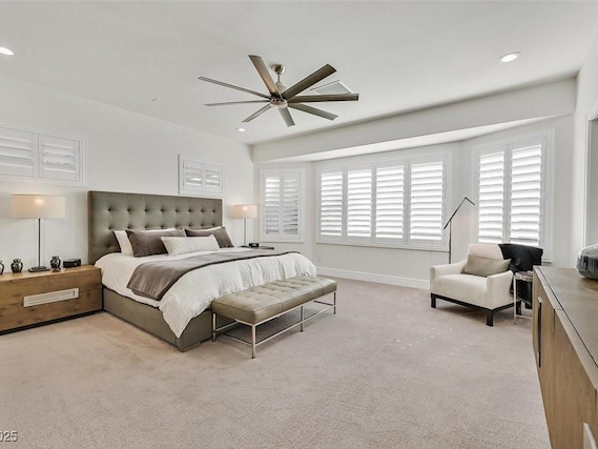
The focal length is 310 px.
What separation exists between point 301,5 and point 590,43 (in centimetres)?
252

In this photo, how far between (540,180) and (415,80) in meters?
1.99

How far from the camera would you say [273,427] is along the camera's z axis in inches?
68.9

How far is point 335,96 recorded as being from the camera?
2.80 metres

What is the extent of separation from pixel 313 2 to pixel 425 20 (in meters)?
0.88

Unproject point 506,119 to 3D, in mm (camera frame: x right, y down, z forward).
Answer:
(2474, -1258, 3729)

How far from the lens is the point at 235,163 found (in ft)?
19.8

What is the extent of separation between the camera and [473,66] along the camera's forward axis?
10.1 feet

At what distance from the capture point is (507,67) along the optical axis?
3111mm

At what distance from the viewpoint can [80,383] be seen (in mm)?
2163

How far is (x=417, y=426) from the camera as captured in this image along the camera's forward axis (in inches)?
69.8

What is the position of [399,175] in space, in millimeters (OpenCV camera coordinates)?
(1704, -837, 5246)

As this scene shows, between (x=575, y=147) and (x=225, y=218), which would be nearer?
(x=575, y=147)

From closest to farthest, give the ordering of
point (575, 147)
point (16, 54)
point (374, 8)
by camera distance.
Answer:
point (374, 8)
point (16, 54)
point (575, 147)

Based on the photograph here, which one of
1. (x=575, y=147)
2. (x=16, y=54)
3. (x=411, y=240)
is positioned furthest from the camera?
(x=411, y=240)

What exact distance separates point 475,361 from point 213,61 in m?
3.54

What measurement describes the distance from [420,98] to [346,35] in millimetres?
1773

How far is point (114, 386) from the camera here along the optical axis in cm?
213

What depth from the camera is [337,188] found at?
238 inches

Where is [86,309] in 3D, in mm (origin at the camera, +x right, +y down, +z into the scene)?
(-2498, 1000, 3588)

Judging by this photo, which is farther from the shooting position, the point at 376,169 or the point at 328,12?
the point at 376,169

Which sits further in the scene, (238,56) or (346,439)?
(238,56)

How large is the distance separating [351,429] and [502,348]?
1.87 meters
